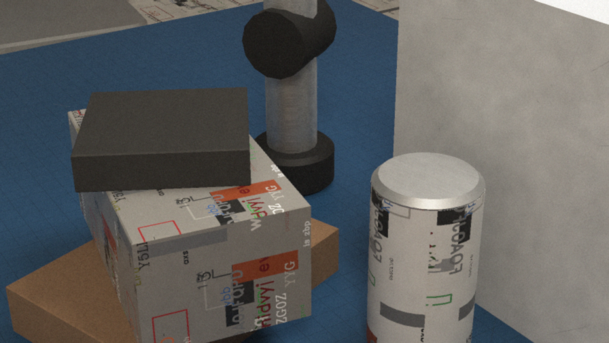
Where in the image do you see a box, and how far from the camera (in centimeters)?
(204, 254), 51.9 centimeters

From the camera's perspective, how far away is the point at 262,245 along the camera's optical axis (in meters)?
0.531

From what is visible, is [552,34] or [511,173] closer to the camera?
[552,34]

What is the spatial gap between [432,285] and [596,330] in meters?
0.102

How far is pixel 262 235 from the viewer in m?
0.529

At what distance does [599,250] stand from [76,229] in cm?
39.5

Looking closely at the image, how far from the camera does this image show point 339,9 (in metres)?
1.204

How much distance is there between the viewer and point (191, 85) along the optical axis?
3.229 feet

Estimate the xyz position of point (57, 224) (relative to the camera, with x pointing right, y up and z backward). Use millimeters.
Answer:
(-193, -41, -737)

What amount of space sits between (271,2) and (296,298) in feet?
0.836

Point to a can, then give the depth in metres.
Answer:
[423, 249], 0.531 metres

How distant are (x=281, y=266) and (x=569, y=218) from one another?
17.0 centimetres

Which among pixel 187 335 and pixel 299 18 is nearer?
pixel 187 335

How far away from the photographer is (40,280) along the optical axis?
60.4 cm

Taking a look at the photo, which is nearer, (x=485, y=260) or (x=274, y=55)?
(x=485, y=260)

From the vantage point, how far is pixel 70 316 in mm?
571

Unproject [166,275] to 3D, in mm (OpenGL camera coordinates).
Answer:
(-75, -57, -515)

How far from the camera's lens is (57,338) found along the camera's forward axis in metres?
0.581

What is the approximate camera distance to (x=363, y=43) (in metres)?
1.093
